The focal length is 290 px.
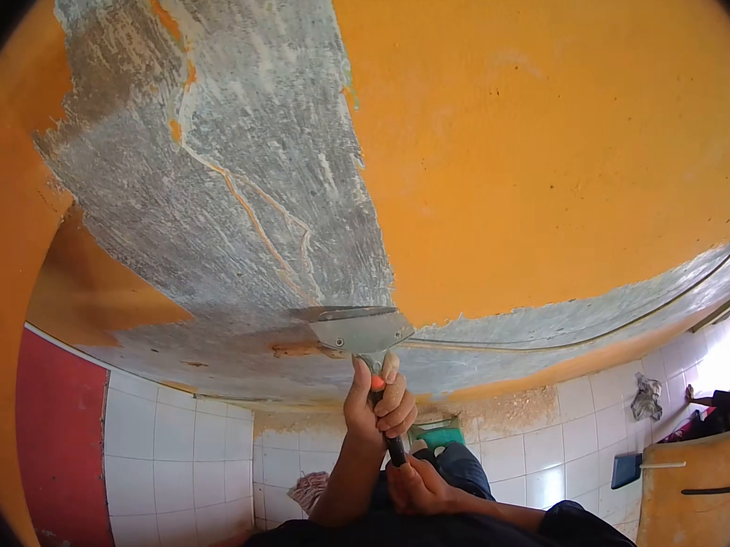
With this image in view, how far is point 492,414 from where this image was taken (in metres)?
1.601

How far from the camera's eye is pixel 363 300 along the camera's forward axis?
0.918 feet

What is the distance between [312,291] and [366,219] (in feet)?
0.342

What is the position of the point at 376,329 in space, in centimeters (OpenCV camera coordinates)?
(1.2, 5.8, 29.0)

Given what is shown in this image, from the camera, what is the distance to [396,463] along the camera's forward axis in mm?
294

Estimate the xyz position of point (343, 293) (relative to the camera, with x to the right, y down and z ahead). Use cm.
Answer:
(-2.0, 1.8, 26.4)

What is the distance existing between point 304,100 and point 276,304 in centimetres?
21.1

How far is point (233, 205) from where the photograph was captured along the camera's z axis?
0.155 m

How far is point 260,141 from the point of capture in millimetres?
120

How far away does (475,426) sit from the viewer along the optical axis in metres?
1.573

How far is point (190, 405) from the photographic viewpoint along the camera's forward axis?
1234 mm

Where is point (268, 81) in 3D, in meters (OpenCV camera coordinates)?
(-0.040, -0.079, 0.093)

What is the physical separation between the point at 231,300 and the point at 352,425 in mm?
186

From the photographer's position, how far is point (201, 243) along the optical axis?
182 millimetres

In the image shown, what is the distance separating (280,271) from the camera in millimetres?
224
